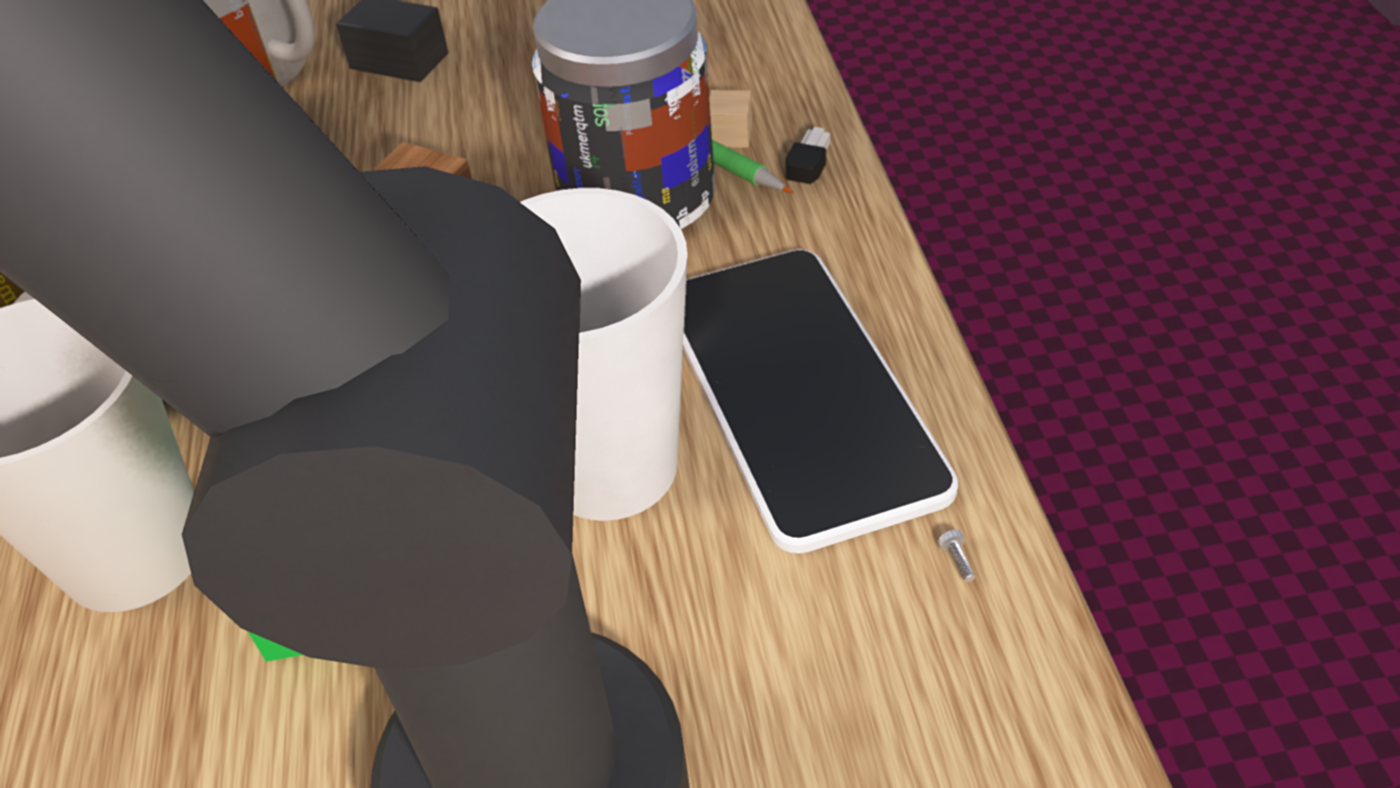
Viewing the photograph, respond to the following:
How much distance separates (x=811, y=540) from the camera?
466mm

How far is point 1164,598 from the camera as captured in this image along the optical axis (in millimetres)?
1402

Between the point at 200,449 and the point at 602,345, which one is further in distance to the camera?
the point at 200,449

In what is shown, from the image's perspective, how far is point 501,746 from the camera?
1.059 ft

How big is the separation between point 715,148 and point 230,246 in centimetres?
44.4

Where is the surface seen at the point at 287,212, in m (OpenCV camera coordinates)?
(-0.070, -0.031, 0.213)

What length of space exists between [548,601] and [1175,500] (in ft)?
4.522

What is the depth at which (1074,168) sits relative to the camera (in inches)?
76.12

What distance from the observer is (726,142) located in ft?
2.116

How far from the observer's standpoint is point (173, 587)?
0.478 metres

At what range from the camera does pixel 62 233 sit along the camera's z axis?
19.5 centimetres

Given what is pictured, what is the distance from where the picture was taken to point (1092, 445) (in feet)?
5.111

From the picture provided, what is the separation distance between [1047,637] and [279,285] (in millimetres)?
316

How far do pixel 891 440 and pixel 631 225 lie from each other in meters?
0.135

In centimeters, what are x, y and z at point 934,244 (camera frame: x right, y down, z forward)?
(34.4, -21.9, 183.4)

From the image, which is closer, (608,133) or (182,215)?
(182,215)

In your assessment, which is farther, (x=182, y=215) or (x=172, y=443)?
(x=172, y=443)
